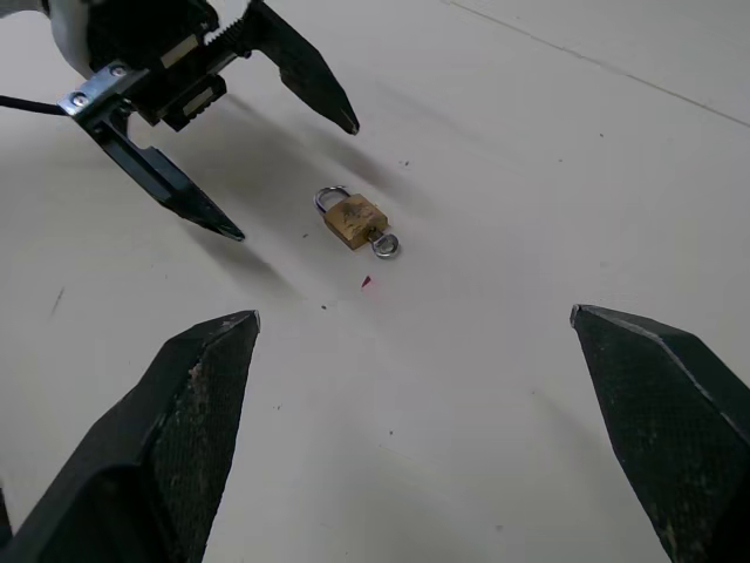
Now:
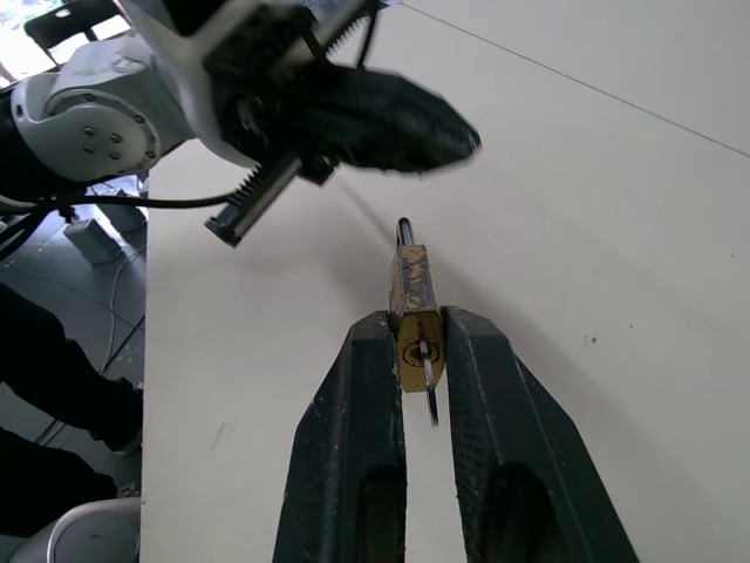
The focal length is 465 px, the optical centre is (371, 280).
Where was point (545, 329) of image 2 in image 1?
[363, 160]
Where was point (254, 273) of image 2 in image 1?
[63, 156]
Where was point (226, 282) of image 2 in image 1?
[29, 168]
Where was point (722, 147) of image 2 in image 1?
[488, 21]
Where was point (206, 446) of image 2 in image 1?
[35, 316]
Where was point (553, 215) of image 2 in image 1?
[362, 77]
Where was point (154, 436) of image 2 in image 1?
out of view
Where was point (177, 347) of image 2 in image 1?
out of view
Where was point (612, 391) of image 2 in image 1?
[420, 195]
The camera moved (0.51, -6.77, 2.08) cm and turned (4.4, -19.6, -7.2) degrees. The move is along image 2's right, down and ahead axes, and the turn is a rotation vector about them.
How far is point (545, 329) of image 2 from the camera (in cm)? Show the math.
Match in image 1: (363, 160)
Lens distortion: small
Corrected for the turn = (363, 160) rotated by (-4.4, 19.6, 7.2) degrees = (540, 202)
Disparity in y = 202 − 329 = -127 px
Pixels from centre = 202 − 280 = -78 px
Depth = (focal length × move down − pixels from centre × move ahead) / disparity = (465 × (-6.77) − (-78) × 2.08) / (-127) = (-3148.05 − (-162.24)) / (-127) = -2985.81 / (-127) = 23.5 cm
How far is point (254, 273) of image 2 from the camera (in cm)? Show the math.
Match in image 1: (63, 156)
Lens distortion: small
Corrected for the turn = (63, 156) rotated by (-4.4, 19.6, 7.2) degrees = (271, 185)
Disparity in y = 185 − 273 = -88 px
Pixels from centre = 185 − 280 = -95 px
Depth = (focal length × move down − pixels from centre × move ahead) / disparity = (465 × (-6.77) − (-95) × 2.08) / (-88) = (-3148.05 − (-197.6)) / (-88) = -2950.45 / (-88) = 33.5 cm
